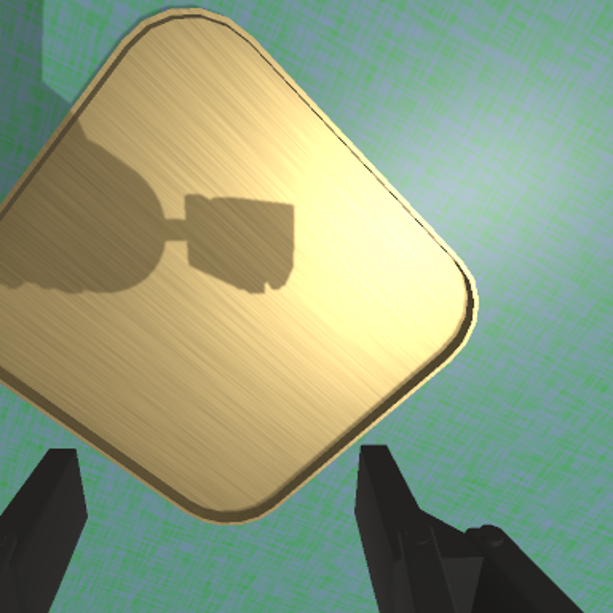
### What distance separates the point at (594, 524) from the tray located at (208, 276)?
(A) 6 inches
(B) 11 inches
(B)

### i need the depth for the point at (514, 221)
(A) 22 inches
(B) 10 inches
(B)

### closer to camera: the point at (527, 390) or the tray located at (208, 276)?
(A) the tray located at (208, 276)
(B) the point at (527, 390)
(A)

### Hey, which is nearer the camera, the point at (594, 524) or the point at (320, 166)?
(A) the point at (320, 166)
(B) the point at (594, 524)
(A)

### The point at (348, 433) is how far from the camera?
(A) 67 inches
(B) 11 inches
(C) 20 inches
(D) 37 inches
(B)

